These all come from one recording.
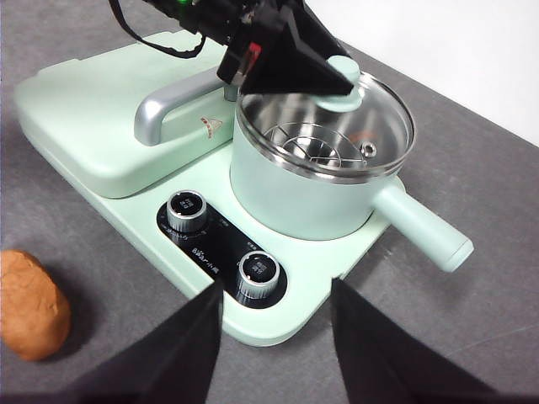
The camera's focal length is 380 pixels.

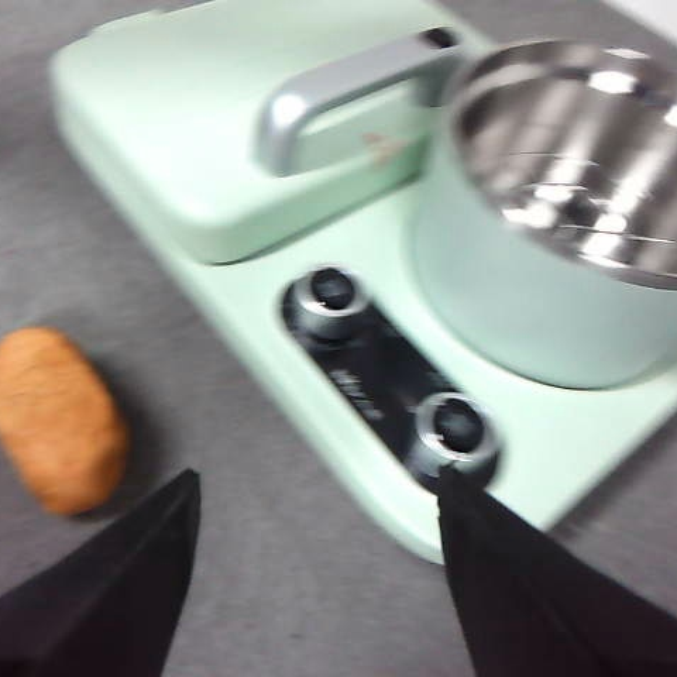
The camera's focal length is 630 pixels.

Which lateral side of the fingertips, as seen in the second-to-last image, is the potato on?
left
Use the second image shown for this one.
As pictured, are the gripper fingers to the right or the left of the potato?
right
